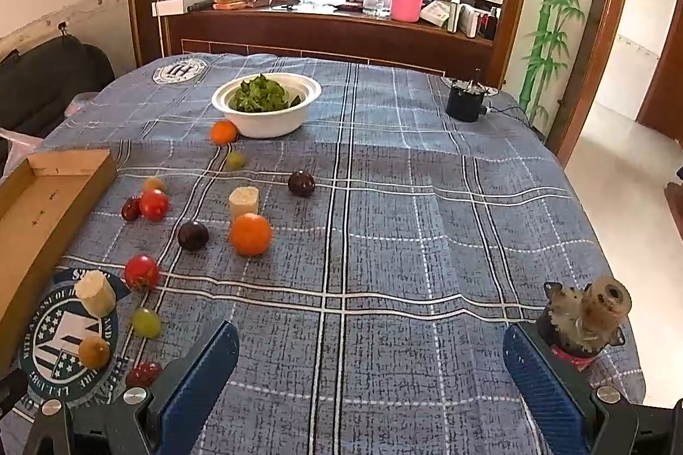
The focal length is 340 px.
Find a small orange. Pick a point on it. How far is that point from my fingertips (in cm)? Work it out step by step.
Where the fingertips would meet: at (371, 321), depth ≈ 12.9 cm
Small orange: at (250, 229), depth ≈ 27.3 cm
Ahead = object depth - fingertip depth = 27.3 - 12.9 = 14.4 cm
Right of the fingertips ≈ -10.0 cm
Down from the fingertips ≈ -3.4 cm
Straight-line distance = √(ahead² + right² + down²) = √(14.4² + (-10.0)² + (-3.4)²) = 17.9 cm
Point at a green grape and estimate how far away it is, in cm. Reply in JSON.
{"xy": [145, 322], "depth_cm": 20.9}
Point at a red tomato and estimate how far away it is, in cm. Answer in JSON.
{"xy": [143, 272], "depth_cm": 23.1}
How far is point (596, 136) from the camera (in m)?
2.606
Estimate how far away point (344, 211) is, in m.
0.341
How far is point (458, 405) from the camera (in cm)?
20.6
